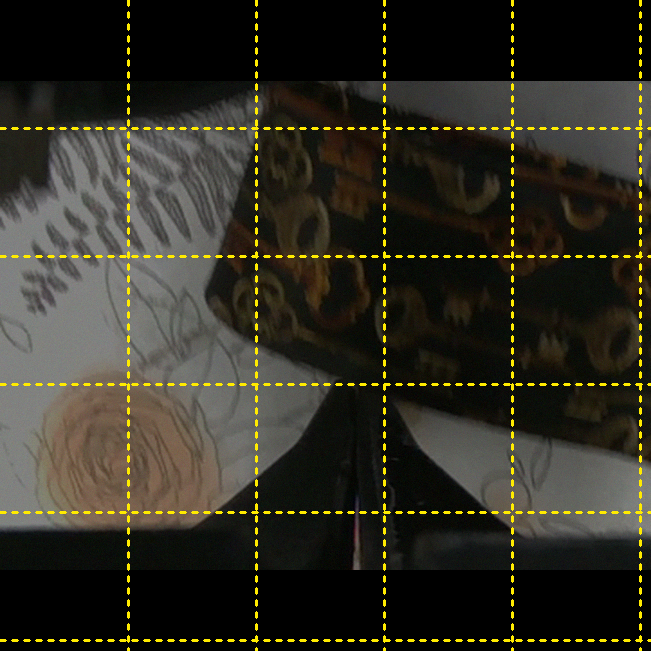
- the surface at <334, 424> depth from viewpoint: 119 mm
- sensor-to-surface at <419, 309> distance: 141 mm
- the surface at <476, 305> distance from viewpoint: 139 mm
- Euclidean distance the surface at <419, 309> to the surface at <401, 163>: 26 mm
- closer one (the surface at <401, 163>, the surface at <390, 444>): The surface at <390, 444>
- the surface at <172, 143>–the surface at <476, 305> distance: 67 mm
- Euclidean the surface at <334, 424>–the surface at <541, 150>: 63 mm
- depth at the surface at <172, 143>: 153 mm
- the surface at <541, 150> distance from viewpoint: 139 mm
